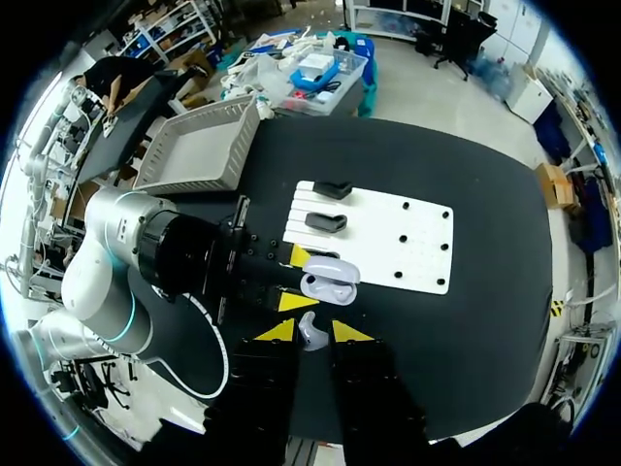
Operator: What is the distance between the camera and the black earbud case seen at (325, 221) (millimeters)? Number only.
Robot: 319
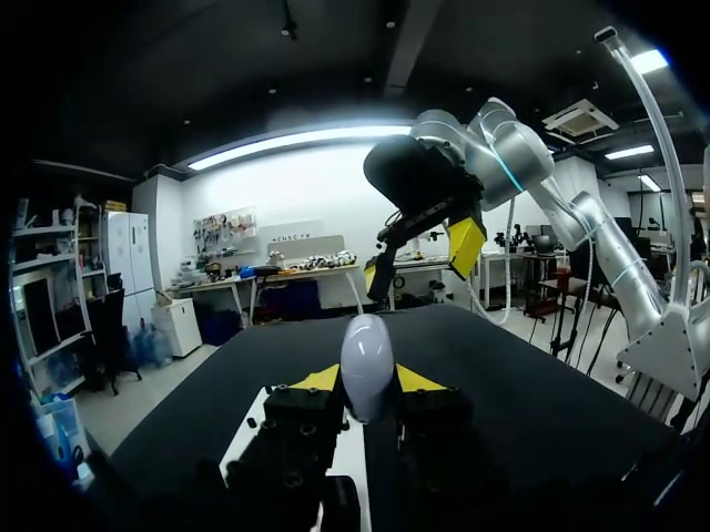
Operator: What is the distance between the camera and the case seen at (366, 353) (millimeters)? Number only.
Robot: 91
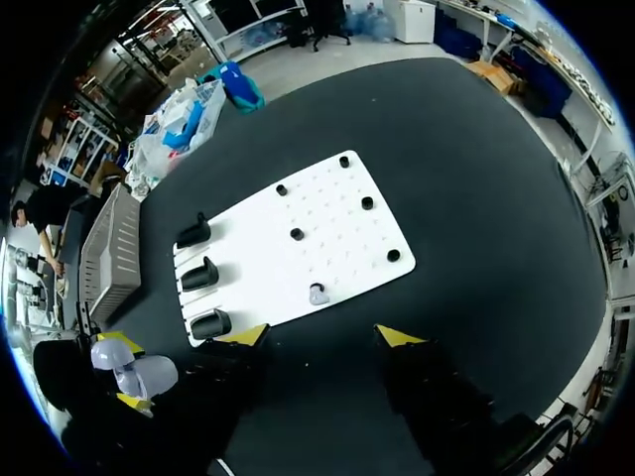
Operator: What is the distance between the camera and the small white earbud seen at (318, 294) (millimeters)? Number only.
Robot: 189
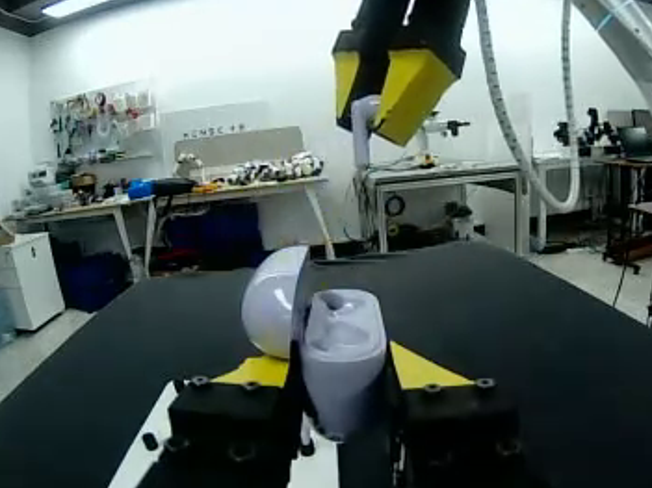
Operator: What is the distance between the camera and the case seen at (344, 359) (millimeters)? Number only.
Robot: 99
